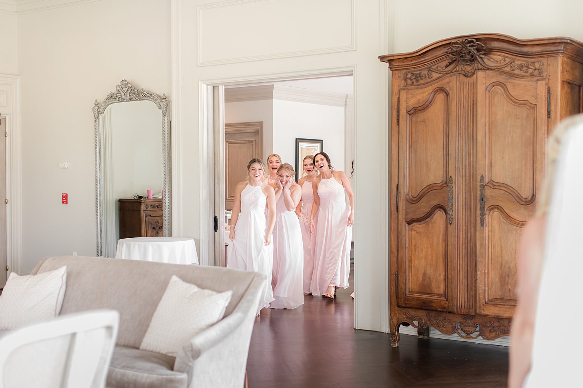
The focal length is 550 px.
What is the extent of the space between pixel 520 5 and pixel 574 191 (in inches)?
140

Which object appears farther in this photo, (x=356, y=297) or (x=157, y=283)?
(x=356, y=297)

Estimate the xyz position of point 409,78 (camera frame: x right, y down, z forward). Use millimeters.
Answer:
(928, -912, 4337)

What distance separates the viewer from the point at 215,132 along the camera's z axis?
5.74 m

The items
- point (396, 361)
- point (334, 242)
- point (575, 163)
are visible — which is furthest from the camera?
point (334, 242)

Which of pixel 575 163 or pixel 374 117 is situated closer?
pixel 575 163

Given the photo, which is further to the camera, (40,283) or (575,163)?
(40,283)

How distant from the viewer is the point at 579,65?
4.05 m

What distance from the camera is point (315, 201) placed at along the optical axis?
6968 millimetres

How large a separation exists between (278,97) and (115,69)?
387cm

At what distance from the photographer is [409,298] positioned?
4.33m

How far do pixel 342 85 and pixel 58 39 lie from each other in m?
5.11

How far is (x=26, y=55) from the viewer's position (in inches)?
267

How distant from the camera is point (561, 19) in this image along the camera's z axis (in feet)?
14.0

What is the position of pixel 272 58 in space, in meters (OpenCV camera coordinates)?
(-0.18, -1.30, 5.27)

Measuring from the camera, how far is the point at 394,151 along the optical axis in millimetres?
4383

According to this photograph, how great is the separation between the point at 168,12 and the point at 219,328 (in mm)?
4223

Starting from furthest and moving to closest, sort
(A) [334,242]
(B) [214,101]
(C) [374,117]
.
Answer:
1. (A) [334,242]
2. (B) [214,101]
3. (C) [374,117]

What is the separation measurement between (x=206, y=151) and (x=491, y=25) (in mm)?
2924

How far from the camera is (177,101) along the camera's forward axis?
18.8 feet

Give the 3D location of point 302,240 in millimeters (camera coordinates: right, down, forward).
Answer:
(137, 583, 6847)

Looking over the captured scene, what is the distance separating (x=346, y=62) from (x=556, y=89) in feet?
6.01

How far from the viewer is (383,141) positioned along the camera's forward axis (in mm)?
4801
